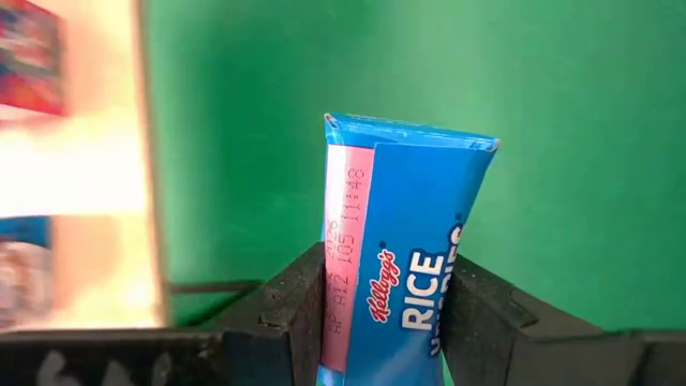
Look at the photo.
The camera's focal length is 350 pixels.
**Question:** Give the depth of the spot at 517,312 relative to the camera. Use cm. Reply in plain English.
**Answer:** Close to 6 cm.

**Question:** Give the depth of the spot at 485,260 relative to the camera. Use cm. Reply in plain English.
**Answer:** Close to 32 cm.

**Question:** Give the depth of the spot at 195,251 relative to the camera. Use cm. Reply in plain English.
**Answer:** Close to 39 cm.

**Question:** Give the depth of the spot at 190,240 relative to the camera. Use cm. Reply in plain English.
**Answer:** Close to 39 cm.

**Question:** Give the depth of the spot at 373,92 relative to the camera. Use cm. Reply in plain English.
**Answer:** Close to 35 cm.

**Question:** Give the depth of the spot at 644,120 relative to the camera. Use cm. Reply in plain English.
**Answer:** Close to 30 cm.

